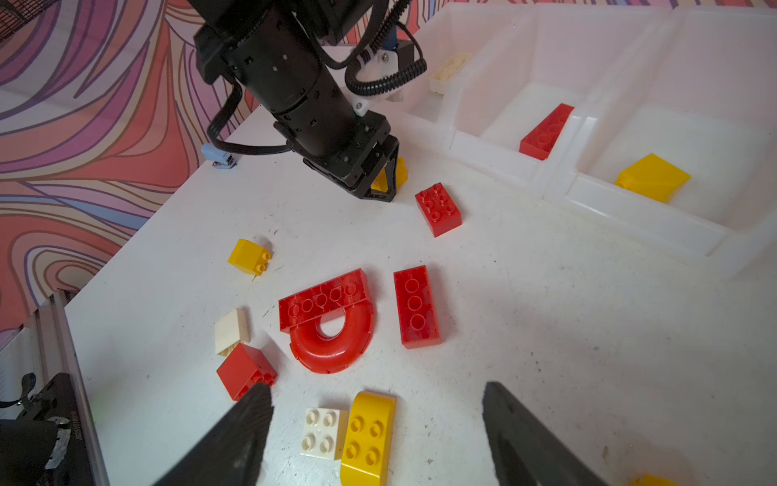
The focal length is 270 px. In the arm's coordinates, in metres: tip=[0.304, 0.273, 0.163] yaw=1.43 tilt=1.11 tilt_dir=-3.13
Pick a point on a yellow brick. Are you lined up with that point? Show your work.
Yellow brick: pixel (370, 426)
Where the gripper would land, going straight down: (433, 428)
Error right in the image ≈ -0.046 m
Error up in the image ≈ 0.001 m
Image right, in the arm's axes = (cos(yaw), sin(yaw)) = (cos(1.43), sin(1.43)) = (0.140, 0.990)
Image up, in the arm's axes = (-sin(yaw), cos(yaw)) = (-0.990, 0.140)
Move = error right × image right + error up × image up = -0.046 × (0.140, 0.990) + 0.001 × (-0.990, 0.140) = (-0.007, -0.045) m
New position = tip + move = (0.304, 0.273) + (-0.007, -0.045) = (0.297, 0.228) m
Distance to move = √((-0.007)² + (-0.045)²) = 0.046 m
Lined up (within 0.02 m)? 0.046 ≥ 0.02, so no
